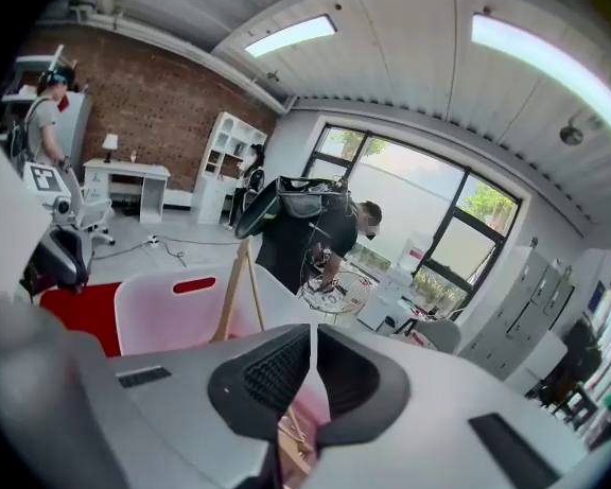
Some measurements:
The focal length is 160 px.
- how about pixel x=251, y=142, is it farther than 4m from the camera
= No
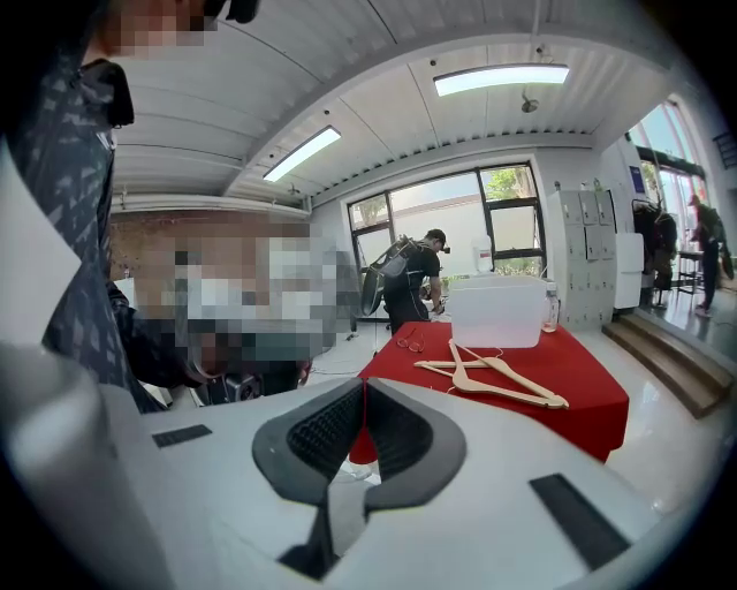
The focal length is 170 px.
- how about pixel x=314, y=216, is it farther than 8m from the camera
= No
